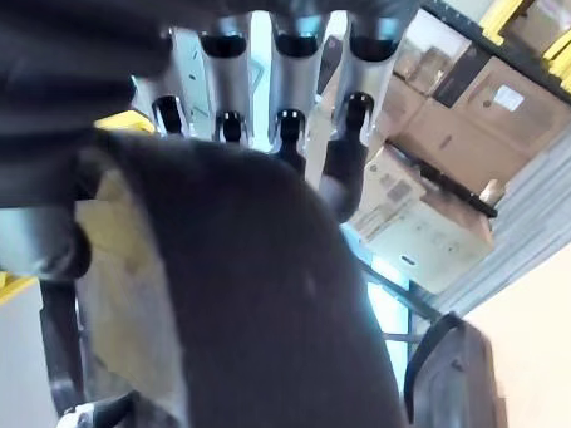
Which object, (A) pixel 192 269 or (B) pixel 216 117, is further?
(B) pixel 216 117

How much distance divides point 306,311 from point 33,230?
55 millimetres

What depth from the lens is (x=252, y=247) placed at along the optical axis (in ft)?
0.273

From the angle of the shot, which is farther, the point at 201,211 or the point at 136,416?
the point at 136,416

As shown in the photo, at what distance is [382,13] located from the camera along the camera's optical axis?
9.8cm

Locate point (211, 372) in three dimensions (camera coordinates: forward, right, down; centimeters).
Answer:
(6.8, -1.3, 2.8)

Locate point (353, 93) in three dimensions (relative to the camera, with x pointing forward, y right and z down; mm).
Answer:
(156, 25, -46)

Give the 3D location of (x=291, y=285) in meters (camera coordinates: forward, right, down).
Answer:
(0.081, 0.001, 0.015)

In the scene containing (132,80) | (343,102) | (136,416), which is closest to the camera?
(132,80)

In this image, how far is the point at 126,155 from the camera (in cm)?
7.6

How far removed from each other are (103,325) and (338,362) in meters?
0.093

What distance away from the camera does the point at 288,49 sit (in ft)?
0.506

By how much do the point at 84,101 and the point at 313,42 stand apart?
0.114 metres

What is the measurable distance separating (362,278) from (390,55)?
0.280 ft

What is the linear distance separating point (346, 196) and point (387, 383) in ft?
0.276

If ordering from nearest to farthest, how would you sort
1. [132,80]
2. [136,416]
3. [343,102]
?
1. [132,80]
2. [136,416]
3. [343,102]

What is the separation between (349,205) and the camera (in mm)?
162

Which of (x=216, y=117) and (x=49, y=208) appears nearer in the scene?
(x=49, y=208)

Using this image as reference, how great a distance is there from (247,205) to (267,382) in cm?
3.9

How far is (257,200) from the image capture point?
0.304 ft

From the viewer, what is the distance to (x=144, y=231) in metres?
0.076

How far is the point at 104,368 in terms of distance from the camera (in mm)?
153

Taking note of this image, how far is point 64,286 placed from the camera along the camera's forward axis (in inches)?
7.16
